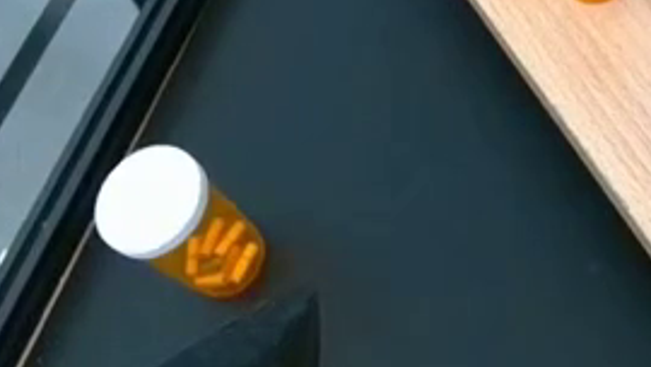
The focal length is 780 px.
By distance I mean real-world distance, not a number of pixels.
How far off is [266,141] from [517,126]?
123 mm

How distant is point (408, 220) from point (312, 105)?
84 millimetres

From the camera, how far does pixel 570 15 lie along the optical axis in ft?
1.001

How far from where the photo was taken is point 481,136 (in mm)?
349

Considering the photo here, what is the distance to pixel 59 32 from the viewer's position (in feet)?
5.881

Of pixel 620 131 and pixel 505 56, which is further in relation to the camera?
pixel 505 56

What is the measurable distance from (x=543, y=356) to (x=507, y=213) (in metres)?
0.064

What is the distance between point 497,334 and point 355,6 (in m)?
0.191

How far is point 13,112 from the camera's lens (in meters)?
1.735

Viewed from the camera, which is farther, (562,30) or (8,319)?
(8,319)

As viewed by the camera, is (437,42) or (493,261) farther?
(437,42)

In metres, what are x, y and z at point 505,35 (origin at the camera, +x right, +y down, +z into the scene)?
(0.074, -0.060, 0.313)

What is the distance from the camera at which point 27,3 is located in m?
1.878

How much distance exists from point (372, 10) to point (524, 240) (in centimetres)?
15.2

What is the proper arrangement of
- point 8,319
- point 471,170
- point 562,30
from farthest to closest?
1. point 8,319
2. point 471,170
3. point 562,30

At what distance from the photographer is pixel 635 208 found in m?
0.261

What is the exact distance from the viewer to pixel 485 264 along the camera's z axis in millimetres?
321

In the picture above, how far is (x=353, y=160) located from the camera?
14.45 inches

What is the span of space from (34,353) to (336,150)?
0.556 feet

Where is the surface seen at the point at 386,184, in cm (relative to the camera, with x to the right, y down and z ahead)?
(2.9, 0.1, 35.5)

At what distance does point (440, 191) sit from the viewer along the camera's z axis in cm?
34.4

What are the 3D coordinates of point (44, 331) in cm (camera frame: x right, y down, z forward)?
(-13.0, 7.0, 38.8)

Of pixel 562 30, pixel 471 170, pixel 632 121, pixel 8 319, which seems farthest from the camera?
pixel 8 319
